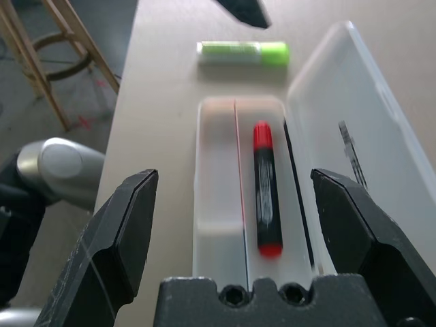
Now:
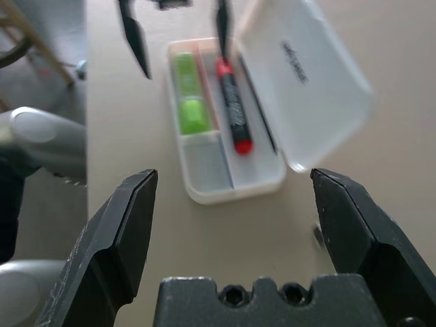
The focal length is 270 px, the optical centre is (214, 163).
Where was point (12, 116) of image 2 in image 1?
[43, 147]
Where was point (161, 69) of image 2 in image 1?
[193, 125]
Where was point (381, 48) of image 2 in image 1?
out of view
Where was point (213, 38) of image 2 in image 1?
[257, 97]
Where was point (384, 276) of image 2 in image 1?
on the gripper
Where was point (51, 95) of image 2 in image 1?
[102, 106]
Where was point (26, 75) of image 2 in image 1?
[83, 86]
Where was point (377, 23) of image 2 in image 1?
out of view
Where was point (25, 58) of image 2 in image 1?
[86, 70]
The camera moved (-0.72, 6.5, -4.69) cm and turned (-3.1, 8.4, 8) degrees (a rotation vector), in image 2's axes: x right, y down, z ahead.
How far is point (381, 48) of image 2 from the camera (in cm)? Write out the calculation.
Match in image 1: out of view, so can't triangulate
Depth ≈ 34.1 cm
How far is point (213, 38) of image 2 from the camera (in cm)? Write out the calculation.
Match in image 1: (257, 97)
Lens distortion: small
Without the rotation = (257, 97) rotated by (3.1, -8.4, -8) degrees = (207, 79)
Parallax in y = 79 - 38 = 41 px
Pixels from centre = 79 - 163 = -84 px
Depth = (focal length · move down - pixels from centre · move ahead) / parallax = (270 · 6.5 - (-84) · (-4.69)) / 41 = (1755 - 393.96) / 41 = 1361.04 / 41 = 33.2 cm
